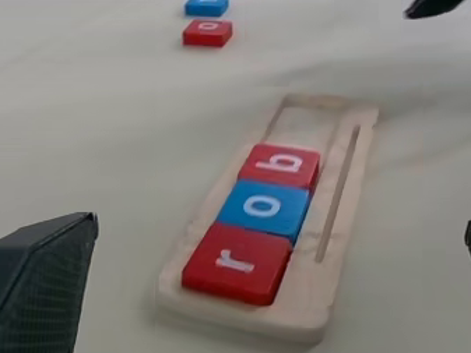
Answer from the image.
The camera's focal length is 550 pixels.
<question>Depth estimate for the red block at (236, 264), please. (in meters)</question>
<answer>It's about 0.180 meters away.</answer>
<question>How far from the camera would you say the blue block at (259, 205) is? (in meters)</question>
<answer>Around 0.206 meters.</answer>
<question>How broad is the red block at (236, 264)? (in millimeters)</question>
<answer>31 millimeters wide.</answer>
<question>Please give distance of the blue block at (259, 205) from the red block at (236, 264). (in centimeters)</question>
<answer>Best guess: 3.4 centimeters.</answer>
